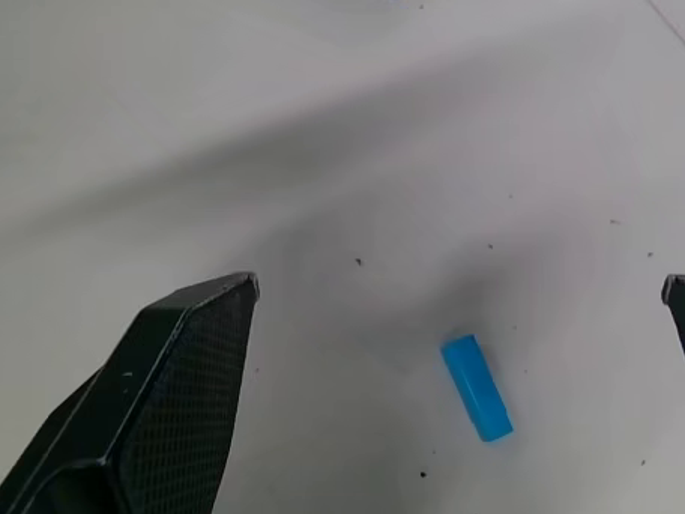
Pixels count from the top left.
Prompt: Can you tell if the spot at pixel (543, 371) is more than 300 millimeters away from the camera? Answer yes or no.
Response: no

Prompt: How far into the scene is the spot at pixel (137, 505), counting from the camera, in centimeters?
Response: 6.2 centimeters

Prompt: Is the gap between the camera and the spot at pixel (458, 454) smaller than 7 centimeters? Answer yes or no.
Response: no

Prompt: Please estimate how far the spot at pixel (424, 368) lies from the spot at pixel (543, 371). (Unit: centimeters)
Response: 3.9 centimeters

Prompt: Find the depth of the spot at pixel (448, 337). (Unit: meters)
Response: 0.190 meters

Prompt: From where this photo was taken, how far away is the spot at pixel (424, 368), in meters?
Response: 0.184 meters

